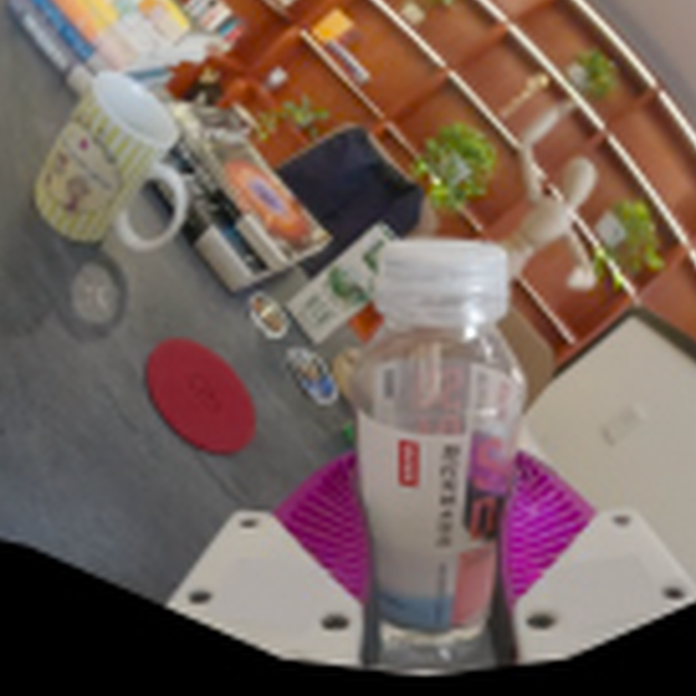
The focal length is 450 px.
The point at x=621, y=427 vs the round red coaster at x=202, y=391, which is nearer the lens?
Comparing the point at x=621, y=427 with the round red coaster at x=202, y=391, the nearer to the camera is the round red coaster.
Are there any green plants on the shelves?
Yes, there are.
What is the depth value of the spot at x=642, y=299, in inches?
Along the camera's viewing axis, the spot at x=642, y=299 is 83.0 in out.
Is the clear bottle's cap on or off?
The cap is on the bottle.
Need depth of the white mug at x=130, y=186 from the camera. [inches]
The picture puts the white mug at x=130, y=186 at a depth of 10.1 in.
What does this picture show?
A gripper with purple ribbed fingers holds a clear labelled bottle over a grey table, with a striped mug, a red disc and shelves of plants in view.
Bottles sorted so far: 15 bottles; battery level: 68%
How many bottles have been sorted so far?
15 bottles
